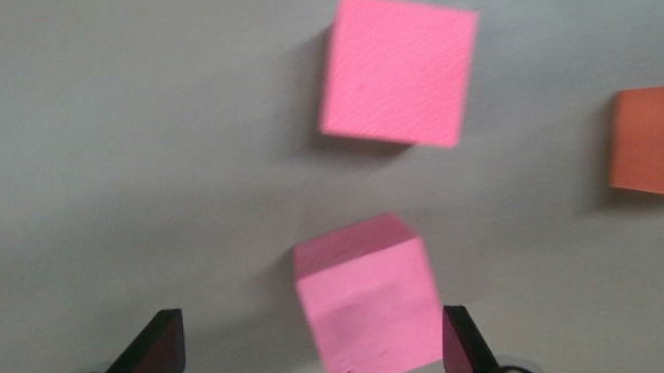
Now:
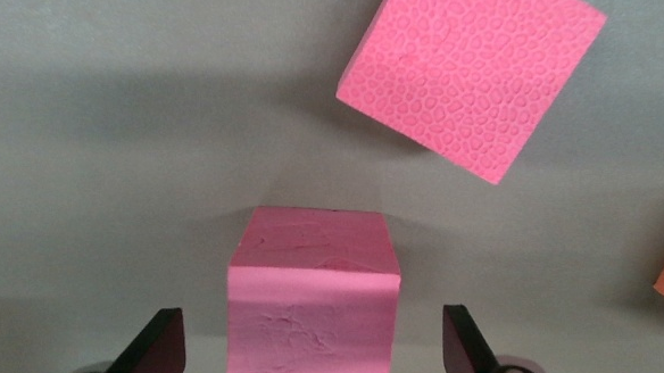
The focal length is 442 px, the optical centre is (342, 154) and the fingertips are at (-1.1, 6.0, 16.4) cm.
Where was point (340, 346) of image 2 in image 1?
[399, 308]
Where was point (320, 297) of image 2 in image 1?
[369, 278]
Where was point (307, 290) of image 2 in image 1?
[358, 276]
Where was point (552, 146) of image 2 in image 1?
[487, 113]
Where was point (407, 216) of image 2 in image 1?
[410, 206]
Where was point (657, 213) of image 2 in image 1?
[584, 131]
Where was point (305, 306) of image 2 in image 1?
[361, 289]
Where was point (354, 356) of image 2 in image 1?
[412, 313]
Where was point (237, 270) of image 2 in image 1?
[303, 281]
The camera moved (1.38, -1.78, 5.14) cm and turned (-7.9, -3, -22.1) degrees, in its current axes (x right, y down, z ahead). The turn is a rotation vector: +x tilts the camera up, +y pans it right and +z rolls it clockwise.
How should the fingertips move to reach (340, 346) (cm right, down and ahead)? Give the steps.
Same point in image 1: (399, 308)
Lens distortion: small
Corrected for the turn = (399, 308) rotated by (7.9, 3, 22.1) degrees = (371, 258)
Disparity in y = 258 - 346 = -88 px
Pixels from centre = 258 - 154 = 104 px
Depth = (focal length * move down - pixels from centre * move ahead) / disparity = (442 * (-1.78) - 104 * 5.14) / (-88) = (-786.76 - 534.56) / (-88) = -1321.32 / (-88) = 15.0 cm
Right of the camera = (x - centre x) * depth / focal length = (340 - 342) * 15.0 / 442 = -0.1 cm
Down from the camera = (y - centre y) * depth / focal length = (346 - 154) * 15.0 / 442 = 6.5 cm
From the fingertips = (right, down, depth) - fingertips = (-0.1, 6.5, 15.0) - (-1.1, 6.0, 16.4) = (1.0, 0.5, -1.4) cm
Between the fingers? yes
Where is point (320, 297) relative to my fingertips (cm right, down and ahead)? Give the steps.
Same point in image 1: (369, 278)
Lens distortion: small
Corrected for the turn = (369, 278) rotated by (7.9, 3, 22.1) degrees = (355, 221)
Disparity in y = 221 - 297 = -76 px
Pixels from centre = 221 - 154 = 67 px
Depth = (focal length * move down - pixels from centre * move ahead) / disparity = (442 * (-1.78) - 67 * 5.14) / (-76) = (-786.76 - 344.38) / (-76) = -1131.14 / (-76) = 14.9 cm
Right of the camera = (x - centre x) * depth / focal length = (320 - 342) * 14.9 / 442 = -0.7 cm
Down from the camera = (y - centre y) * depth / focal length = (297 - 154) * 14.9 / 442 = 4.8 cm
From the fingertips = (right, down, depth) - fingertips = (-0.7, 4.8, 14.9) - (-1.1, 6.0, 16.4) = (0.4, -1.2, -1.5) cm
Between the fingers? maybe
